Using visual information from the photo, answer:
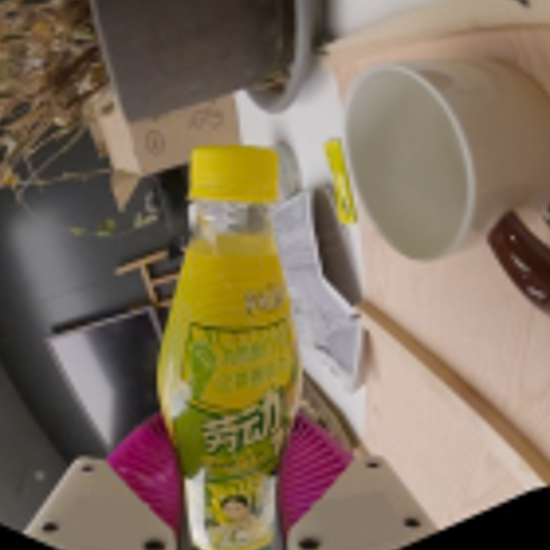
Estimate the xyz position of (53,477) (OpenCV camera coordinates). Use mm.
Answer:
(-1947, 1875, 2221)

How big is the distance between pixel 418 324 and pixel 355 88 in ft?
0.746

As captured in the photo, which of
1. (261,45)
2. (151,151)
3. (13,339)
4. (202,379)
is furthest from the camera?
(13,339)

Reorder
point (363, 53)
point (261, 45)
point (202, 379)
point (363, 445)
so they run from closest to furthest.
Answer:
1. point (202, 379)
2. point (363, 53)
3. point (261, 45)
4. point (363, 445)

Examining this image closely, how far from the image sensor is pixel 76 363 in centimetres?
229.3

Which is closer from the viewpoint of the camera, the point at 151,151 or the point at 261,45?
the point at 261,45

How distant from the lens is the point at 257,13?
24.2cm

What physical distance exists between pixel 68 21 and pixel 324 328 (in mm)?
537

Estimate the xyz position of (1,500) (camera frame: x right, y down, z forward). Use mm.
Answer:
(-1799, 1589, 1351)

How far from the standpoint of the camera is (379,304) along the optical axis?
36.1 centimetres

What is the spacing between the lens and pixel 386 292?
34.0cm

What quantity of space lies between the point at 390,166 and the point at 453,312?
0.460 feet

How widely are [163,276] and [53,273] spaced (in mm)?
842

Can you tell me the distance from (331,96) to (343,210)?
0.123 m

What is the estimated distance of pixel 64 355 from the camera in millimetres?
2242

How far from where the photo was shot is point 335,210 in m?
0.395

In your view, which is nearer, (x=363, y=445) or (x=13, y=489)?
(x=363, y=445)

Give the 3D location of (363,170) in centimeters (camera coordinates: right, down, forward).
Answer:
(4.6, -5.2, 16.6)

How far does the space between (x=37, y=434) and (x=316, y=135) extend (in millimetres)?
3315

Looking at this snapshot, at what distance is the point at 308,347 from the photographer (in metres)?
0.643

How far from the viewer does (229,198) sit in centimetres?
9.9

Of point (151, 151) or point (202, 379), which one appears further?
point (151, 151)

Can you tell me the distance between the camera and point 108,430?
2.543m
